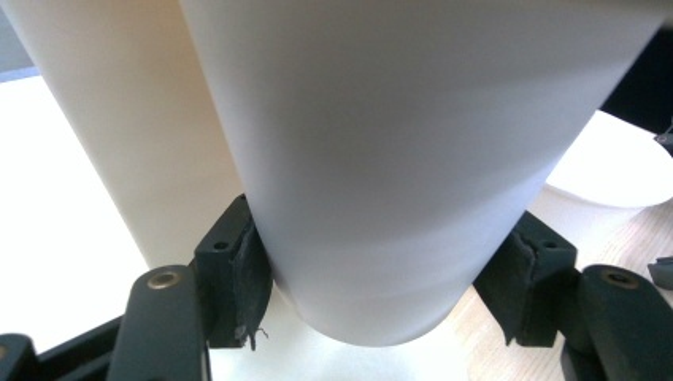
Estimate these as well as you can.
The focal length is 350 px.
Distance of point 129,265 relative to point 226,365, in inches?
about 3.5 in
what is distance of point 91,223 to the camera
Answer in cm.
about 21.9 cm
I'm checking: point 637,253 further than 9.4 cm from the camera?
yes
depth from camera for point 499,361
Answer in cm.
about 17.4 cm
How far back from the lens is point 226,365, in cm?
about 15.9 cm
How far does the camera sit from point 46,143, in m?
about 0.269 m
